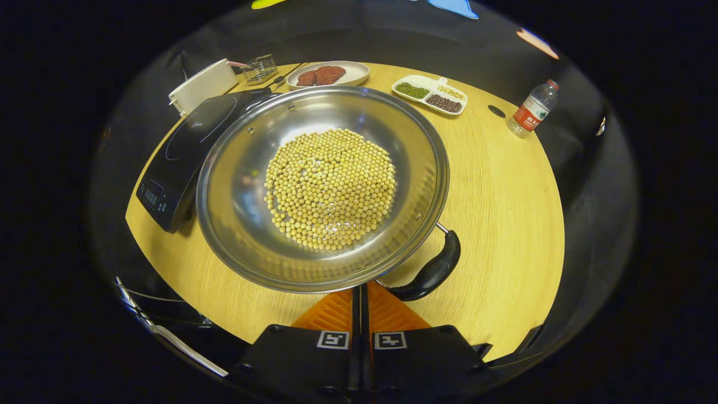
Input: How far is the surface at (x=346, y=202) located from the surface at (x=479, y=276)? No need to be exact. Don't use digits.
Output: Twenty centimetres
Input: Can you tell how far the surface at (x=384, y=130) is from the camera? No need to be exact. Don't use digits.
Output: Twenty-one centimetres
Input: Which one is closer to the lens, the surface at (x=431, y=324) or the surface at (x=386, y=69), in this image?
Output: The surface at (x=431, y=324)
